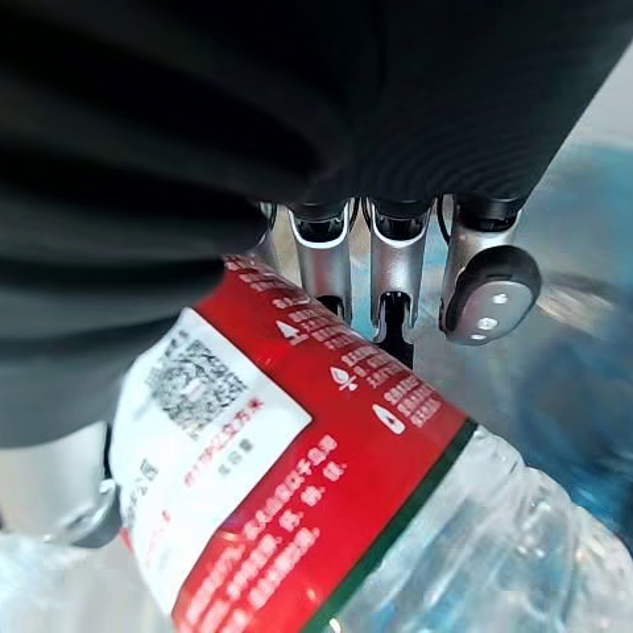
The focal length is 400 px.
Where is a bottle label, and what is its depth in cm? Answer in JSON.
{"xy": [280, 447], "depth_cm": 7.7}
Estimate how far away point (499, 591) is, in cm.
6.8
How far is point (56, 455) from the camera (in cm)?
7.5
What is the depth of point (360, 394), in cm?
8.4
